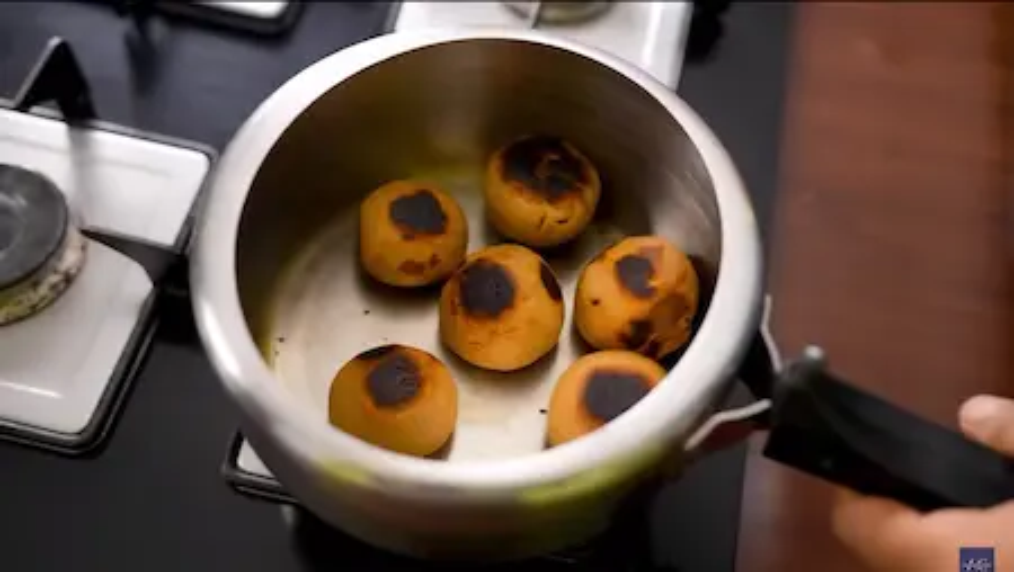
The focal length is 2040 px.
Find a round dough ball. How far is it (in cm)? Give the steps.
Position in the image: (395, 399)
Endpoints: (332, 386), (456, 413)
Size in the image = sqrt((456 - 332)^2 + (413 - 386)^2) = 127 px
Actual size ≈ 4.5 cm
Distance from the camera = focal length * actual size / size in the image = 2040 * 4.5 / 127 = 72.3 cm
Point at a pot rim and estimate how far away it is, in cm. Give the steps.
Position in the image: (472, 476)
Endpoints: (192, 260), (751, 336)
Size in the image = sqrt((751 - 192)^2 + (336 - 260)^2) = 564 px
Actual size ≈ 18.8 cm
Distance from the camera = focal length * actual size / size in the image = 2040 * 18.8 / 564 = 68.0 cm
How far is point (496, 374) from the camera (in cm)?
78.3
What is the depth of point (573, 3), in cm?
89.9
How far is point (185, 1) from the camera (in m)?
0.89
